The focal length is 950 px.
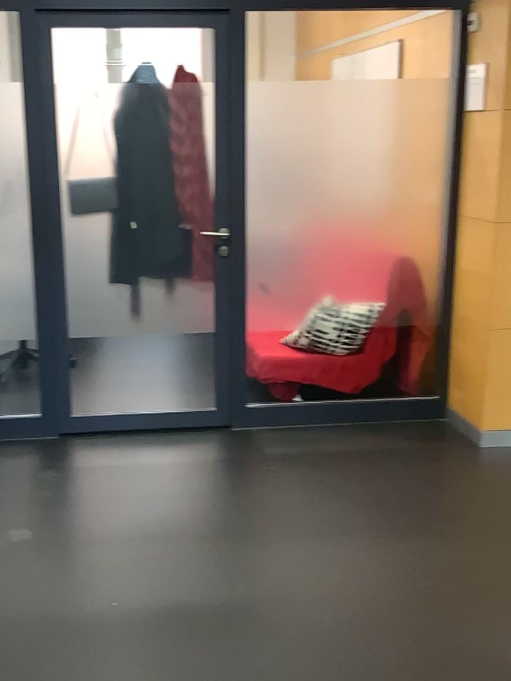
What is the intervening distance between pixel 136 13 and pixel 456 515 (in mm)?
2606

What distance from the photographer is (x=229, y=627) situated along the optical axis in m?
2.95

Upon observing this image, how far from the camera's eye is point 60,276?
4.66m

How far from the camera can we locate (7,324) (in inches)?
186

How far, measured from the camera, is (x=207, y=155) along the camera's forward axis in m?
4.69

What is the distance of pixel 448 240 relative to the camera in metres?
4.71

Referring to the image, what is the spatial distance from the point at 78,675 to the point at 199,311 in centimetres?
246

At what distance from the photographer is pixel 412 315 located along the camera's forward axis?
5.05 m

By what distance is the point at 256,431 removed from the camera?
4.85 meters

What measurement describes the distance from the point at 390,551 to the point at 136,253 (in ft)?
6.68

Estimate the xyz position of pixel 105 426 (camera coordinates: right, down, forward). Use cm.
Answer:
(-77, 44, 482)

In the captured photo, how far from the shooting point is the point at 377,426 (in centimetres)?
496

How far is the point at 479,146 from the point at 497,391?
1200 millimetres

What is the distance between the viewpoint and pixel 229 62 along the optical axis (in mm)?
4599

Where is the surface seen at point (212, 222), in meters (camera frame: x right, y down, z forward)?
(-0.22, -0.59, 4.75)

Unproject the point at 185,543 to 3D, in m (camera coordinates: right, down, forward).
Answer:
(-0.26, 0.76, 3.55)

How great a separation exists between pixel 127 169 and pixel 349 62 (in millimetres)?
1216
